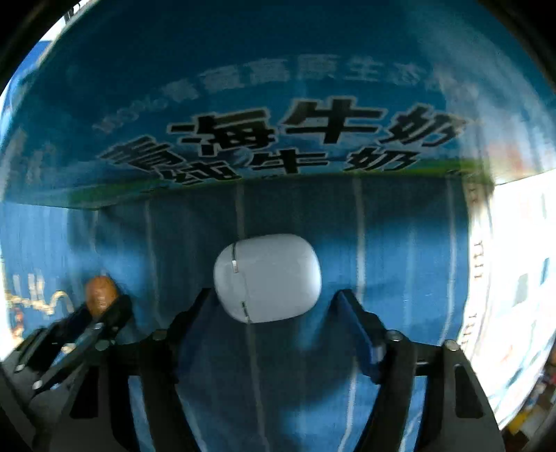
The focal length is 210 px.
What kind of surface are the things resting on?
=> A dark blue striped surface
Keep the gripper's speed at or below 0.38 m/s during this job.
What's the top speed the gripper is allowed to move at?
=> 0.38 m/s
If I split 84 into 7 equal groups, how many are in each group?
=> Each group has 12.
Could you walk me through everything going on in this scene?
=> A small, glossy white rounded case sits on a dark blue striped surface, between the black fingers of a gripper. Behind it is a blue package with large Chinese lettering, and a small brown rounded object is partly hidden by the gripper on the left. Patterned fabric shows along the edges.
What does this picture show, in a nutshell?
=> A black gripper is reaching toward a small white rounded case in front of a blue package with Chinese writing.
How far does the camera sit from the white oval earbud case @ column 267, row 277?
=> 4.0 inches
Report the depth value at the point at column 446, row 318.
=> 4.3 inches
